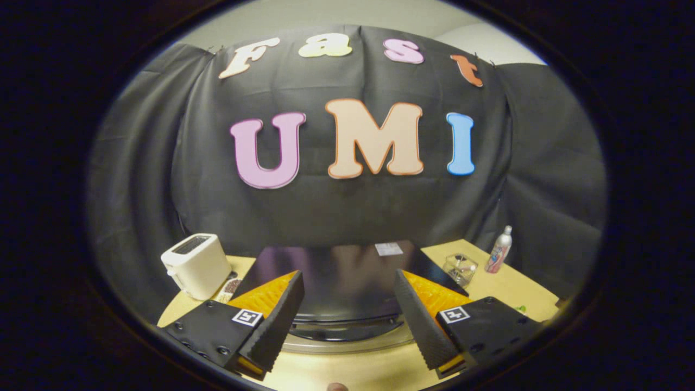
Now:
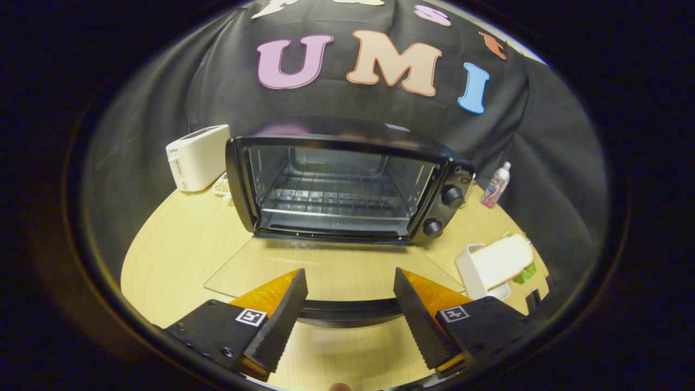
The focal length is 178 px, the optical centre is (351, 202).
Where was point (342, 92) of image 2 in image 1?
[327, 189]
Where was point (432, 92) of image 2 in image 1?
[420, 168]
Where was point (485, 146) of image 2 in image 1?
[482, 204]
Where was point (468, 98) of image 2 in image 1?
[457, 160]
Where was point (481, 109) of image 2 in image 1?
[472, 168]
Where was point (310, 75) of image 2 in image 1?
[290, 172]
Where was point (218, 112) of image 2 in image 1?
[206, 210]
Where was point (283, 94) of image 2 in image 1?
[267, 194]
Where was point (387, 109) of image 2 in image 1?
[376, 202]
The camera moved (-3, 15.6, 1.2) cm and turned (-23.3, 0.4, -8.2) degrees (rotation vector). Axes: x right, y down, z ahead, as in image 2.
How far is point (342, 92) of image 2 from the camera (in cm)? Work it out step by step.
In image 1: (327, 189)
Lens distortion: too large to triangulate
Estimated depth ≈ 52.8 cm
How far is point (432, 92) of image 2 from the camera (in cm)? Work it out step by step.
In image 1: (420, 168)
Lens distortion: too large to triangulate
Estimated depth ≈ 54.0 cm
